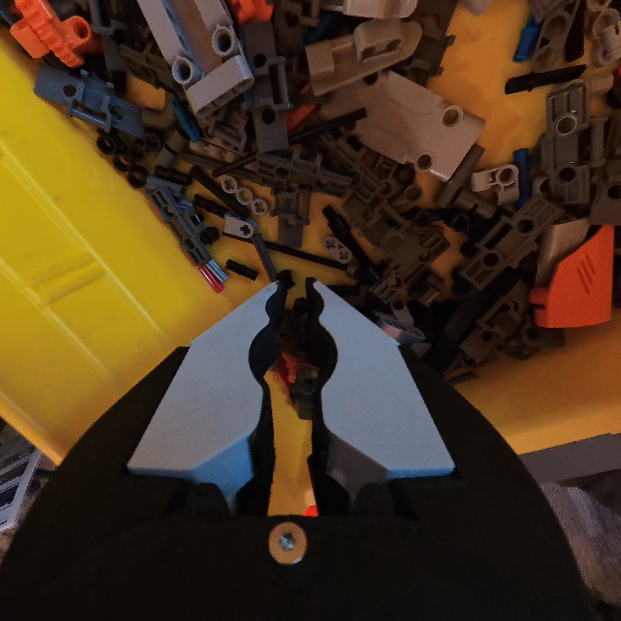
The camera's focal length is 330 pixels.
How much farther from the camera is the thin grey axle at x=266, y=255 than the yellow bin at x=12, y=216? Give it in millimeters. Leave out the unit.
53
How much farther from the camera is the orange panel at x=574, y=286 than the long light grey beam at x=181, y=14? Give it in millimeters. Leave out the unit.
27
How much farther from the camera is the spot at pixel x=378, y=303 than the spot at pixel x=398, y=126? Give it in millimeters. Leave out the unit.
38
